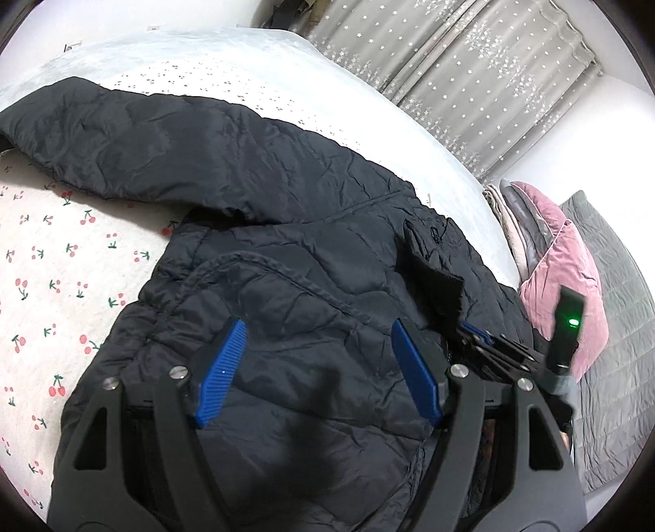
Query: The point at column 429, row 381 and the point at column 176, row 363: how much farther off is the second one? Use a full sentence.
Result: The depth of the point at column 176, row 363 exceeds that of the point at column 429, row 381 by 4.0 centimeters.
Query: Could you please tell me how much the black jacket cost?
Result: I'm sorry, but the photo doesn't show what the jacket cost.
Query: Could you estimate how much farther the bed seen at column 254, row 61 is from the camera than the black quilted jacket seen at column 286, row 286? Use a full sentence.
Result: Subtracting the depth of the black quilted jacket seen at column 286, row 286 from that of the bed seen at column 254, row 61 gives 33.5 centimeters.
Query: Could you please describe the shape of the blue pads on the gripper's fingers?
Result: The blue pads are flat, elongated and roughly rectangular.
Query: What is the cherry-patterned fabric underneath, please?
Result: It is under the black jacket.
Query: Who's closer to the camera, the point at column 350, row 201 or the spot seen at column 433, row 282? Use a full sentence.
Result: Looking at the point at column 350, row 201 and the spot seen at column 433, row 282, what sits nearer the lens is the spot seen at column 433, row 282.
Query: does the point at column 308, row 433 exceed 29 centimeters in distance from the camera
Result: Nope
